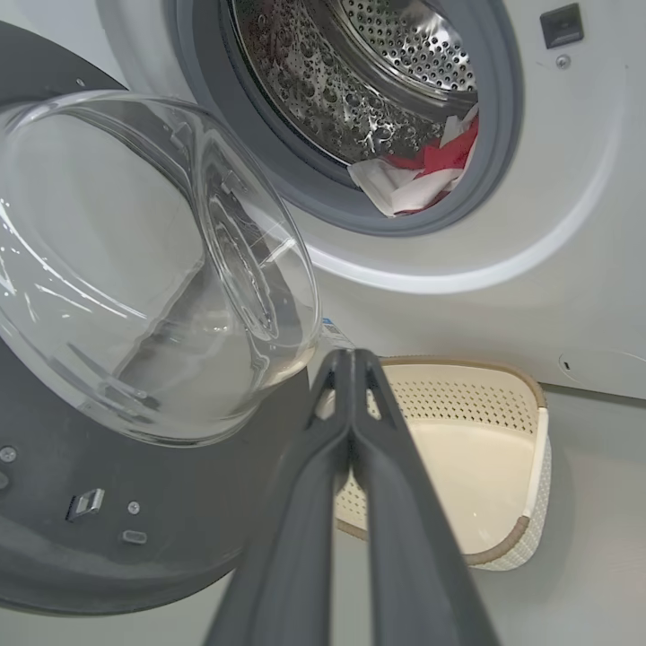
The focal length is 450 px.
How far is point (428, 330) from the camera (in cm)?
57.7
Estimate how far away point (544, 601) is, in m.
0.480
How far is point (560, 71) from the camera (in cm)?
27.9
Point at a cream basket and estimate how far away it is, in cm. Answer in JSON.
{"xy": [472, 405], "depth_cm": 60.4}
